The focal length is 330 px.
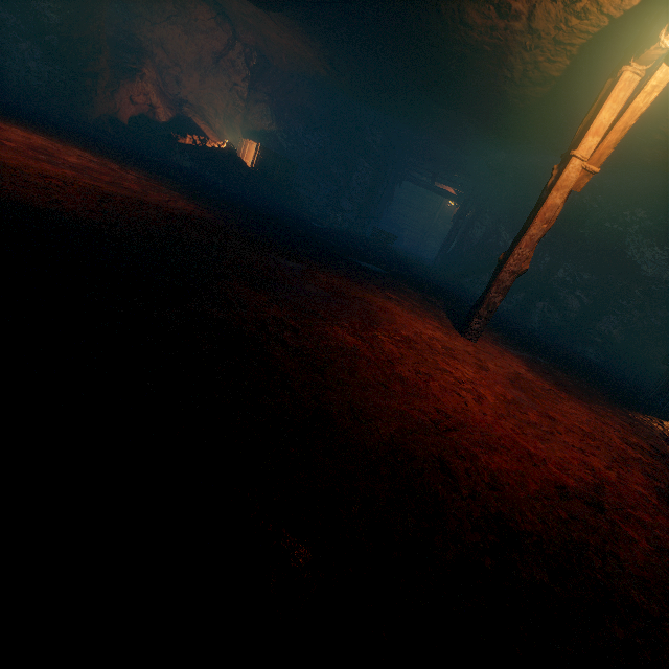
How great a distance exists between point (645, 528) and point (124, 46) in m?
16.6

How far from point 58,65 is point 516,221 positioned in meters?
16.2

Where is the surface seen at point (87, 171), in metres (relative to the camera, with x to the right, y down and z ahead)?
(-3.66, -2.41, 4.95)

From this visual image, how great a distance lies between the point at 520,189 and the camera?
12719 millimetres

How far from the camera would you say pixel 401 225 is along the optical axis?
24922 millimetres

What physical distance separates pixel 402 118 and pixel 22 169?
532 inches

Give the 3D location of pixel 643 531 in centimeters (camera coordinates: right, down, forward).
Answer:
(198, 126, 215)

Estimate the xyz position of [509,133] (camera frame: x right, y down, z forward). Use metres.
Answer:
(4.80, -5.51, 9.16)

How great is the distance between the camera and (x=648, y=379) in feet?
32.6

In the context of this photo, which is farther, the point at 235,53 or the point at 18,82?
the point at 235,53

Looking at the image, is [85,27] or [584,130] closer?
[584,130]

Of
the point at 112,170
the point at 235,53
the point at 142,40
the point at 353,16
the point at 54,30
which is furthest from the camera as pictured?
the point at 235,53

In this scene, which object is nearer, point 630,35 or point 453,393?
point 453,393

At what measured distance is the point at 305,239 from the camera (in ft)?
27.3

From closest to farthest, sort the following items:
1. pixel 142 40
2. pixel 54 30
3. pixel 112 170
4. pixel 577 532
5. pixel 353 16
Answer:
pixel 577 532 → pixel 112 170 → pixel 353 16 → pixel 54 30 → pixel 142 40

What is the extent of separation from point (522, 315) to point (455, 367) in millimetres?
9759

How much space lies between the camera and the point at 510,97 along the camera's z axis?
24.7 ft

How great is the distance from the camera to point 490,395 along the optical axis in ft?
11.1

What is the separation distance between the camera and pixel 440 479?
1792 mm

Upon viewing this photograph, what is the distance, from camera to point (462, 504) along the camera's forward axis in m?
1.68

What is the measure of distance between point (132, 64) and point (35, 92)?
322cm

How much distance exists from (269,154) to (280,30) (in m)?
3.99

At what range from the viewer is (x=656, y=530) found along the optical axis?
2.24 meters
